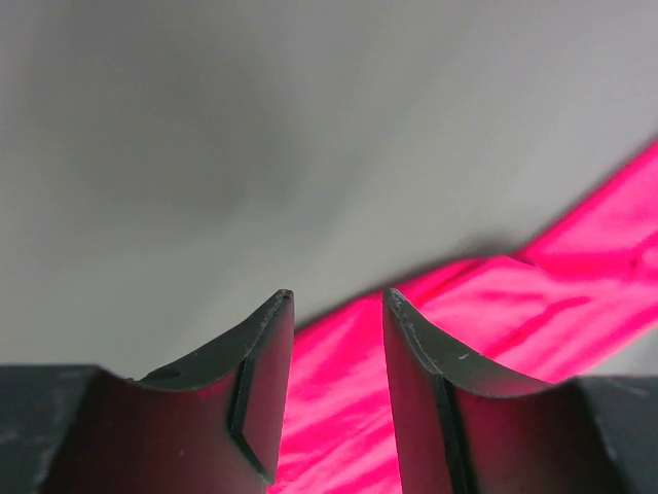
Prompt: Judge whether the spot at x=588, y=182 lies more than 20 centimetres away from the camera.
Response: yes

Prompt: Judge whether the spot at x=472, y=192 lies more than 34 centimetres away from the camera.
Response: no

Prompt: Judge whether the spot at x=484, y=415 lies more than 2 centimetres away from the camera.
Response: yes

